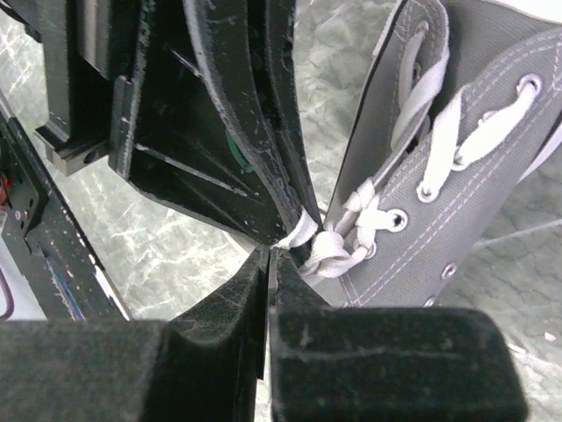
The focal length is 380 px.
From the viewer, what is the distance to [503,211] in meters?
0.18

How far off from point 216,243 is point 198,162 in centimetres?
14.7

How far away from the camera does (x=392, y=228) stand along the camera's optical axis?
14.5 centimetres

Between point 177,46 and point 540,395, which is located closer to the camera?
point 177,46

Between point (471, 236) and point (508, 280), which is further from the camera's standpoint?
point (508, 280)

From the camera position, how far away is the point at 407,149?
0.473 feet

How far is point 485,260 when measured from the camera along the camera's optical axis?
18.3cm

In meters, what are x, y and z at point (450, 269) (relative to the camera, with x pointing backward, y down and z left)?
(-0.153, 0.024, -0.068)

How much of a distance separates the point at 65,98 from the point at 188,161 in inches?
1.64

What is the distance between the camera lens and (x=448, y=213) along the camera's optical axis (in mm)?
142

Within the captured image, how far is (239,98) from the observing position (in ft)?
0.36

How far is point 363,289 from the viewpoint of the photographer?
0.15 m

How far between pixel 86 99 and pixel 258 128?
56mm

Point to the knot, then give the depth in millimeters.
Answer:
(338,246), 144 millimeters

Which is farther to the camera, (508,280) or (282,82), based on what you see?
(508,280)

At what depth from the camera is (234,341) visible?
0.06 m

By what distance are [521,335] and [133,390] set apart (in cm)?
19.7

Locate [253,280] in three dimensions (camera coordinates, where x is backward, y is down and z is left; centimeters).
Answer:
(-10.7, 2.0, 0.8)
